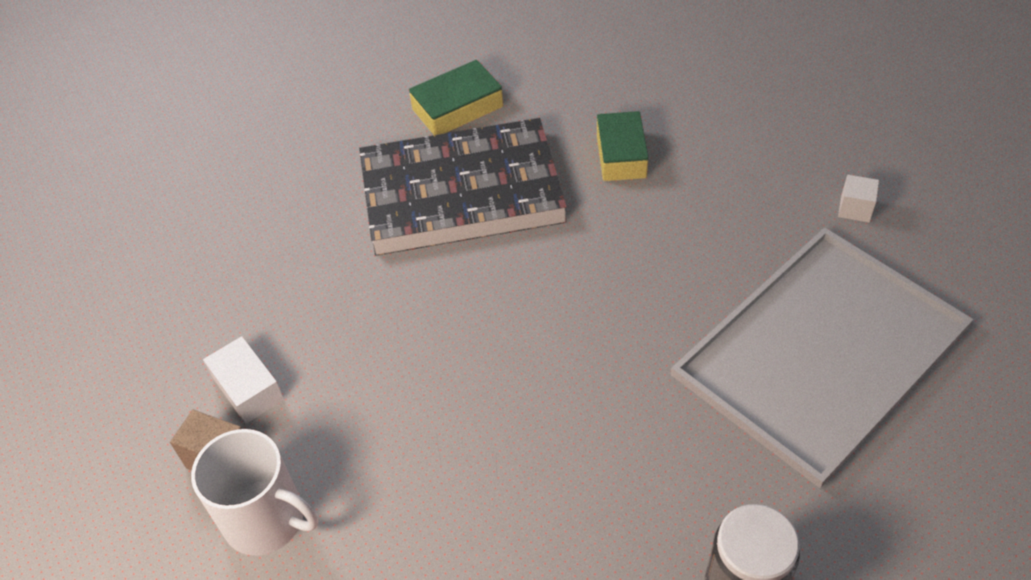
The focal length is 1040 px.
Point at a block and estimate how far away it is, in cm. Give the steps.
Position in the image: (858, 198)
Opposite edges: (854, 219), (862, 177)
Span in the image = √((862 - 854)² + (219 - 177)²) = 43 px
Actual span ≈ 5.3 cm
Depth = focal length · actual span / span in the image = 1040 · 5.3 / 43 = 128.2 cm
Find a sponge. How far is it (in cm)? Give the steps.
Position in the image: (622, 146)
Opposite edges: (598, 147), (645, 144)
Span in the image = √((645 - 598)² + (147 - 144)²) = 47 px
Actual span ≈ 6.1 cm
Depth = focal length · actual span / span in the image = 1040 · 6.1 / 47 = 135.0 cm
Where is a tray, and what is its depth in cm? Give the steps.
Position in the image: (821, 354)
Opposite edges: (758, 288), (891, 411)
Span in the image = √((891 - 758)² + (411 - 288)²) = 181 px
Actual span ≈ 21.1 cm
Depth = focal length · actual span / span in the image = 1040 · 21.1 / 181 = 121.2 cm
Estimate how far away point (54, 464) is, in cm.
115.7
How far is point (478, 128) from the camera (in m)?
1.41
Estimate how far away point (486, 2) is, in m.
1.63
